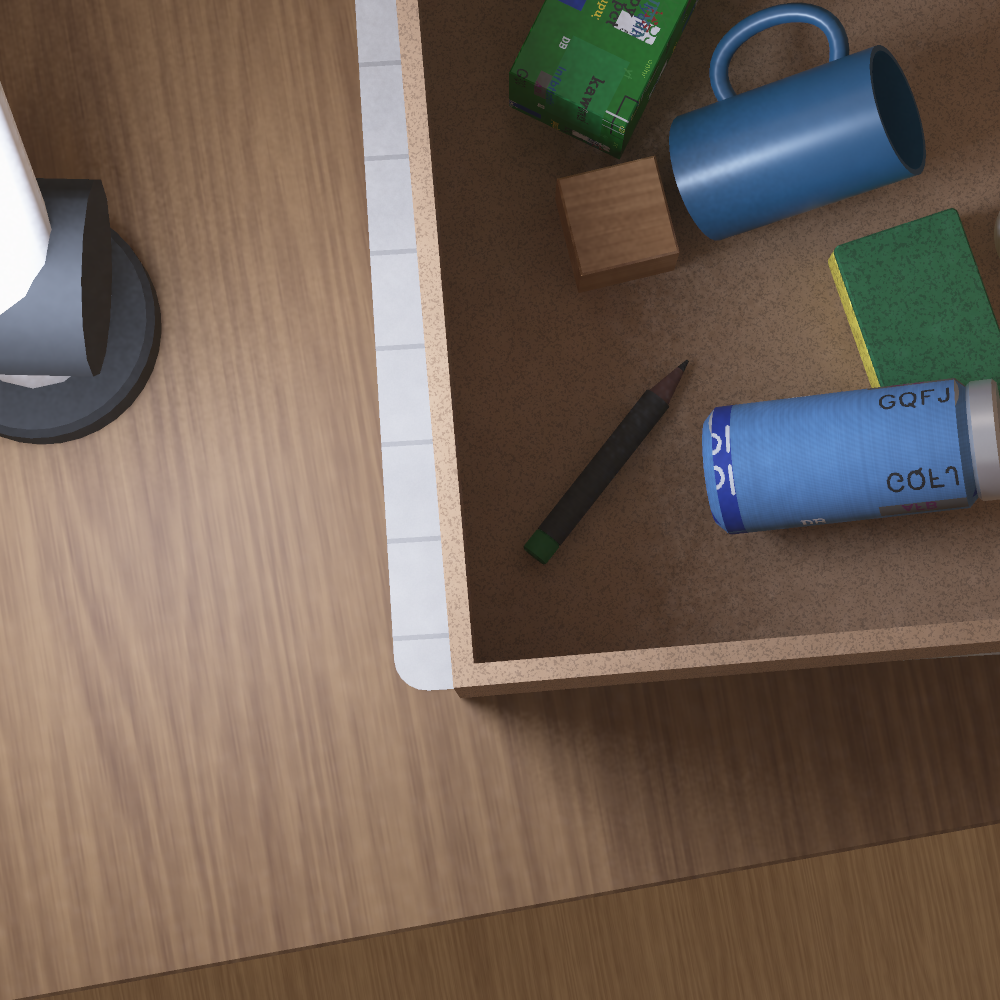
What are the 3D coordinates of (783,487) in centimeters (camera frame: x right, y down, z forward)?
(14.1, -0.6, 136.6)

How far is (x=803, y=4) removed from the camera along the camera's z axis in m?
1.39

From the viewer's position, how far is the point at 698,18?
4.823 feet

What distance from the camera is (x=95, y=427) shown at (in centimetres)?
143.6

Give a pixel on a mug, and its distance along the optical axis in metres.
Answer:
(795, 132), 1.370 metres

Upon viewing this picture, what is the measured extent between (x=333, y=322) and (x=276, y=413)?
2.25 inches

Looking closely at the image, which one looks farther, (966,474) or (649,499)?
(649,499)

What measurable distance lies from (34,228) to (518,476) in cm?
33.0

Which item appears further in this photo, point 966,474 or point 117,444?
point 117,444

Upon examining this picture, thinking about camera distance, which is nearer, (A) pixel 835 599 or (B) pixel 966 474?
(B) pixel 966 474

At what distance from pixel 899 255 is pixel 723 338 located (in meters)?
0.10

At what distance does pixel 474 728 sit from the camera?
143.6 cm

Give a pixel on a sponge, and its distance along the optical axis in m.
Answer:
(918,303), 1.421 m

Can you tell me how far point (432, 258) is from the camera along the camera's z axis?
50.72 inches

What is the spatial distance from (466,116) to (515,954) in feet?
2.82

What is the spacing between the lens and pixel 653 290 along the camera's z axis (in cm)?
145.5

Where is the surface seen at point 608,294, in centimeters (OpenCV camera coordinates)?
(5.8, -10.9, 145.5)

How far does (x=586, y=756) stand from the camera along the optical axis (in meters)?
1.43

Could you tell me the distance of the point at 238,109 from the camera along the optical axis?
1.47m
